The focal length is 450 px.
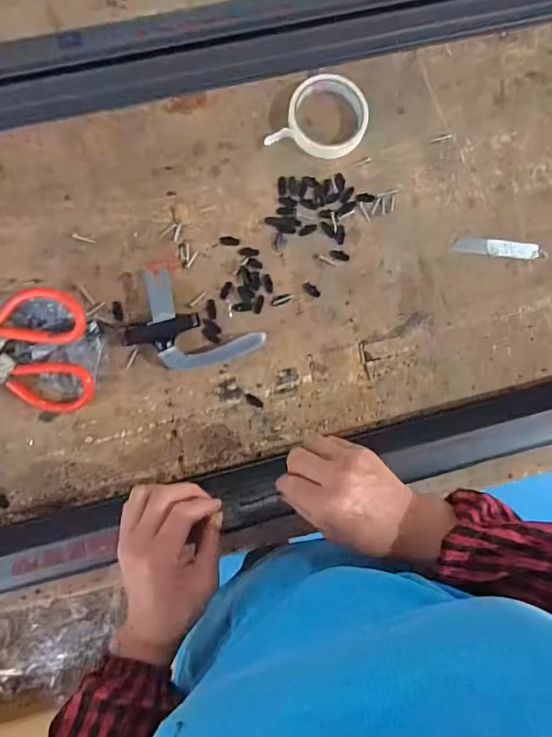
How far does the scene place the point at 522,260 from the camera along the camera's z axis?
0.542 meters

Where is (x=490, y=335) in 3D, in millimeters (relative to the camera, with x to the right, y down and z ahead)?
(254, -39, 536)

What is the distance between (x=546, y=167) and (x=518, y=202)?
5.6 cm

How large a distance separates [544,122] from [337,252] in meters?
0.305

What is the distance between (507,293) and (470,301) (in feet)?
0.155

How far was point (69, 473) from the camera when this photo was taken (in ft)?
1.648

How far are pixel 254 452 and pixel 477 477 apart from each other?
0.263 meters

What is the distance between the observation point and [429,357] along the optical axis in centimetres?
53.4

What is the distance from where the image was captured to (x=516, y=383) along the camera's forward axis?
53.1 cm

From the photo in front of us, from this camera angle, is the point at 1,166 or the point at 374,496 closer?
the point at 374,496

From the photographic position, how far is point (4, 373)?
0.486 metres

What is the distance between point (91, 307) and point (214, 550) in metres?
0.296

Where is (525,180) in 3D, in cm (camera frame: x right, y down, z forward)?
(30.5, -22.9, 55.3)

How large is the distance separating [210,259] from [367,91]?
0.906 ft

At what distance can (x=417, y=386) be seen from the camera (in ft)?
1.742

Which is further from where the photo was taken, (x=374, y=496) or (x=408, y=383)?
(x=408, y=383)

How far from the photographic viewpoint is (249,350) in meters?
0.512

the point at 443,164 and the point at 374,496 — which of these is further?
the point at 443,164

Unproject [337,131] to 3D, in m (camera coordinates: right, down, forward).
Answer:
(0.074, -0.284, 0.542)

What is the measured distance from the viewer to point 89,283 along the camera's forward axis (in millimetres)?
513

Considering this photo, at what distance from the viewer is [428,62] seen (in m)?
0.548
